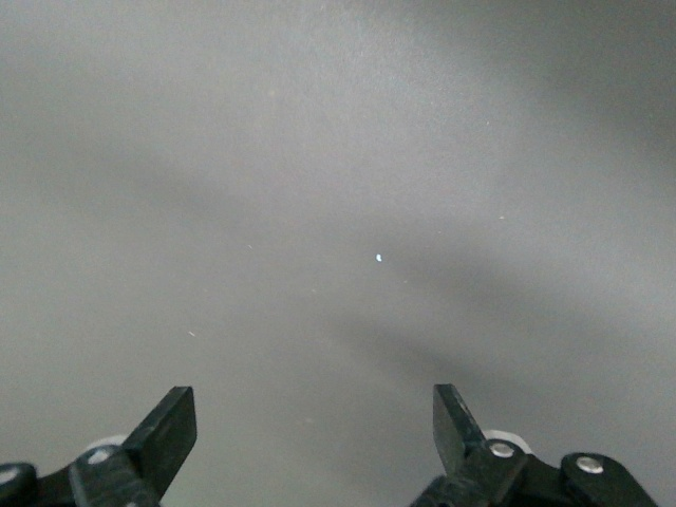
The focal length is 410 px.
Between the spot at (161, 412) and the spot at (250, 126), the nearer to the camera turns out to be the spot at (161, 412).
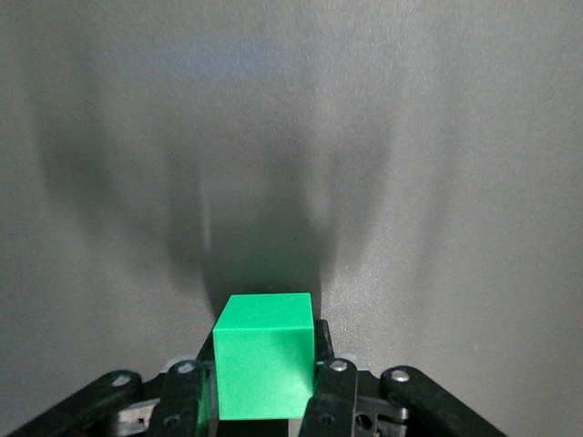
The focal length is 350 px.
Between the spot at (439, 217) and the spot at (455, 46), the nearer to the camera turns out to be the spot at (455, 46).
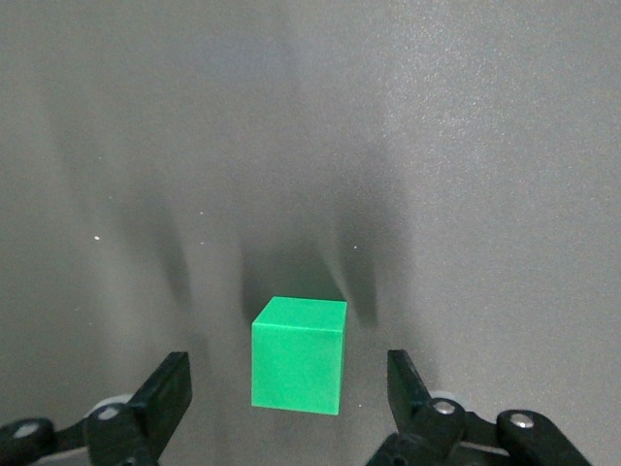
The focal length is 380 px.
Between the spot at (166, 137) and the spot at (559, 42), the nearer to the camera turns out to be the spot at (559, 42).
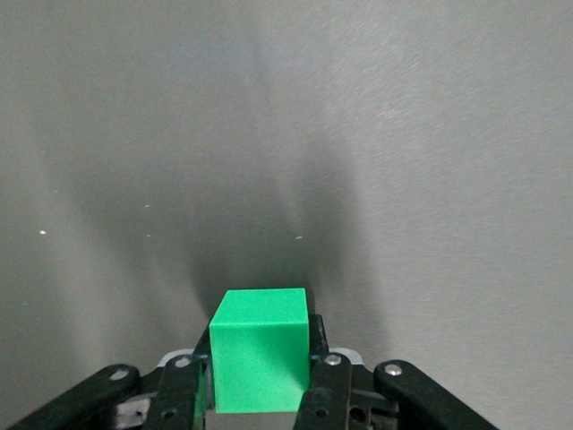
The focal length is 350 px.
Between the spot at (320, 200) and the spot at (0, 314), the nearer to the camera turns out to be the spot at (320, 200).
